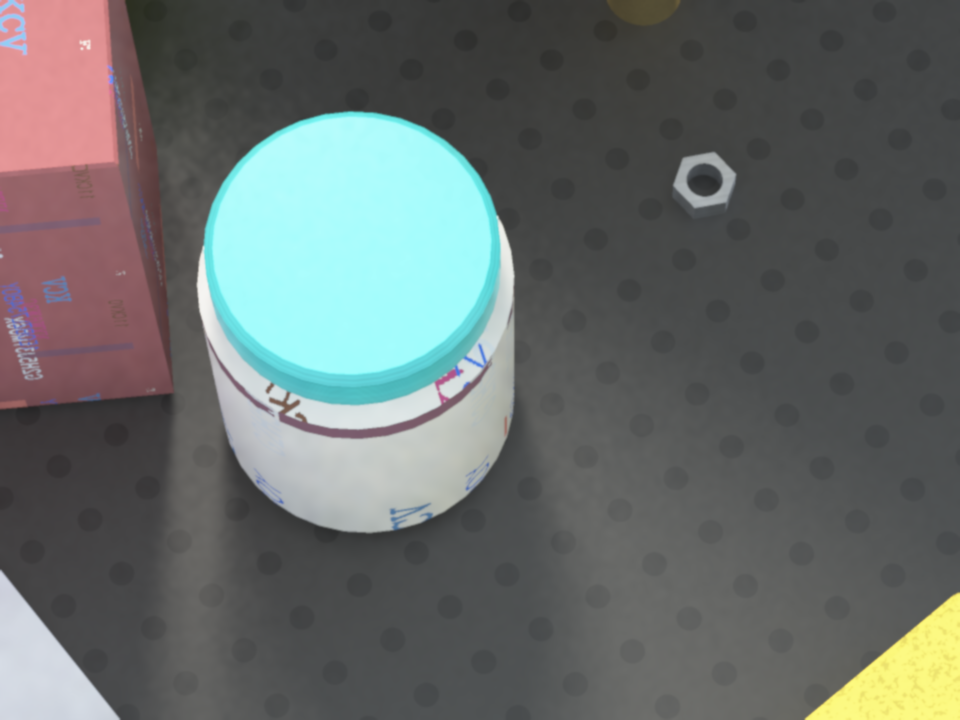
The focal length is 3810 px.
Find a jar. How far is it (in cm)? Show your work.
Location: (359, 321)
Edge pixels: (203, 322), (513, 322)
Size in the image = 513 - 203 = 310 px
Physical size ≈ 6.5 cm
Distance = focal length * physical size / size in the image = 3810 * 6.5 / 310 = 79.9 cm
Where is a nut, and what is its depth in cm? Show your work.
Location: (708, 168)
Edge pixels: (692, 217), (715, 153)
Size in the image = sqrt((715 - 692)^2 + (217 - 153)^2) = 68 px
Physical size ≈ 1.6 cm
Distance = focal length * physical size / size in the image = 3810 * 1.6 / 68 = 89.6 cm
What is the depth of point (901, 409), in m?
0.868
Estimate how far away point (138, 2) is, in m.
0.906
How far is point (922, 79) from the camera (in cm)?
89.7
